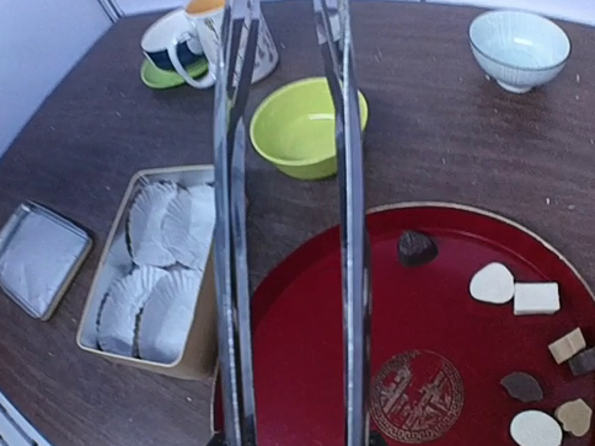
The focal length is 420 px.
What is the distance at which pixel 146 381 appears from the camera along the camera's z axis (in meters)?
0.34

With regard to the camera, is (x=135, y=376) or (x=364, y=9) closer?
(x=135, y=376)

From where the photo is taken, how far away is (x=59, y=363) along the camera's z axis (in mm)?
375

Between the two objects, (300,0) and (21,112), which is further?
(21,112)

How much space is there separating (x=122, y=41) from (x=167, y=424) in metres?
0.72

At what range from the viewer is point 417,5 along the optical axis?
0.53 m

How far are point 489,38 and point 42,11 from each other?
0.84 meters

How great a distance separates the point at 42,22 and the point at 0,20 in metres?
0.10

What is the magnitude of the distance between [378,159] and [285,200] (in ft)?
0.33

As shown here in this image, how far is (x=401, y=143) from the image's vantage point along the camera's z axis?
0.41 metres

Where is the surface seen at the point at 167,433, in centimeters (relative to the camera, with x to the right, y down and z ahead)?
(-10.9, 17.8, 31.1)

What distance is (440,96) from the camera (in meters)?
0.42

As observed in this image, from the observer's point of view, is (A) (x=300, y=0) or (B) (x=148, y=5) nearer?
(A) (x=300, y=0)

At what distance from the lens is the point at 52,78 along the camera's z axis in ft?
2.50

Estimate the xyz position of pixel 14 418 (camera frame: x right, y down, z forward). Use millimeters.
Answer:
(-313, 216, 352)

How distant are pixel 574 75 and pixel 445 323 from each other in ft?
1.11

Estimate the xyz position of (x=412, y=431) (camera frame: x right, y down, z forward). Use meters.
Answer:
(0.082, 0.148, 0.263)

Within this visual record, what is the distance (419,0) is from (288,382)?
1.758 ft

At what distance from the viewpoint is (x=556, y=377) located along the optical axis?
0.25 metres

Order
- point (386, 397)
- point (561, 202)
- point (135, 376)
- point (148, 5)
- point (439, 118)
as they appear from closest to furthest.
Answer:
1. point (386, 397)
2. point (561, 202)
3. point (135, 376)
4. point (439, 118)
5. point (148, 5)

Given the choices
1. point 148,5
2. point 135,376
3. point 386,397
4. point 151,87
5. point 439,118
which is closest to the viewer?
point 386,397

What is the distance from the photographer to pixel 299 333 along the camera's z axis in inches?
12.84

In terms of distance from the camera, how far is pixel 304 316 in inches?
13.14
